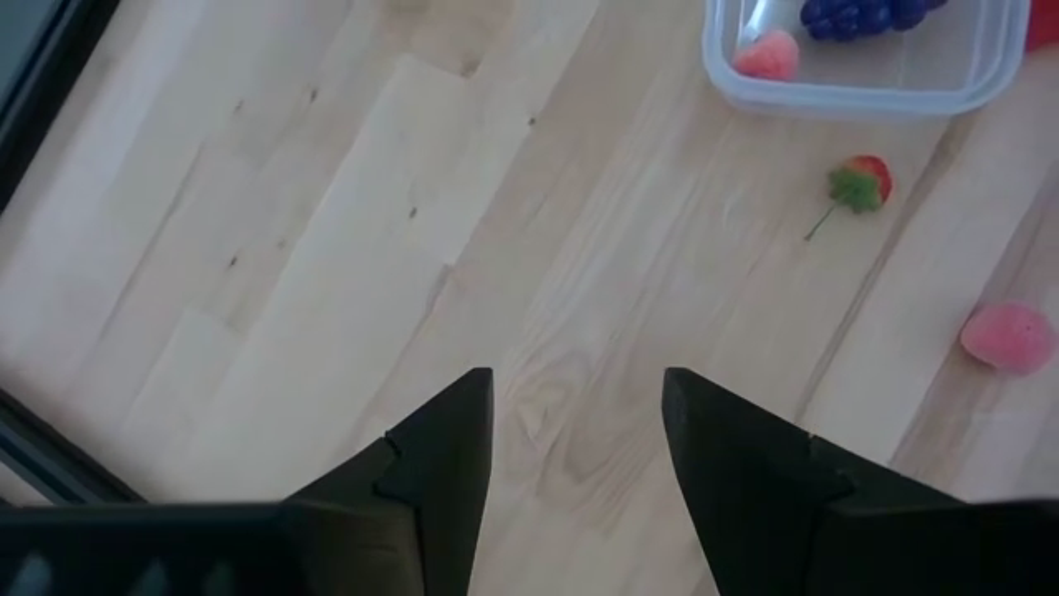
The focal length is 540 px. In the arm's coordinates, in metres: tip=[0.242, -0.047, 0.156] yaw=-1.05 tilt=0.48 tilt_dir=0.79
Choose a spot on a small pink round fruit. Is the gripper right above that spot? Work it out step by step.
Small pink round fruit: at (1010, 333)
Where the gripper would land: (600, 375)
Error right in the image ≈ 0.175 m
Error up in the image ≈ 0.018 m
Image right, in the arm's axes = (cos(yaw), sin(yaw)) = (cos(-1.05), sin(-1.05)) = (0.498, -0.867)
Image up, in the arm's axes = (-sin(yaw), cos(yaw)) = (0.867, 0.498)
Move = error right · image right + error up · image up = 0.175 · (0.498, -0.867) + 0.018 · (0.867, 0.498) = (0.103, -0.143) m
Target = tip + move = (0.242, -0.047) + (0.103, -0.143) = (0.345, -0.190) m
Distance to move = √(0.103² + (-0.143)²) = 0.176 m
Lined up (within 0.02 m)? 0.176 ≥ 0.02, so no
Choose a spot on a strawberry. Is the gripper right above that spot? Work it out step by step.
Strawberry: at (862, 181)
Where the gripper would land: (600, 375)
Error right in the image ≈ 0.122 m
Error up in the image ≈ 0.089 m
Image right, in the arm's axes = (cos(yaw), sin(yaw)) = (cos(-1.05), sin(-1.05)) = (0.498, -0.867)
Image up, in the arm's axes = (-sin(yaw), cos(yaw)) = (0.867, 0.498)
Move = error right · image right + error up · image up = 0.122 · (0.498, -0.867) + 0.089 · (0.867, 0.498) = (0.138, -0.061) m
Target = tip + move = (0.242, -0.047) + (0.138, -0.061) = (0.380, -0.108) m
Distance to move = √(0.138² + (-0.061)²) = 0.151 m
Lined up (within 0.02 m)? 0.151 ≥ 0.02, so no
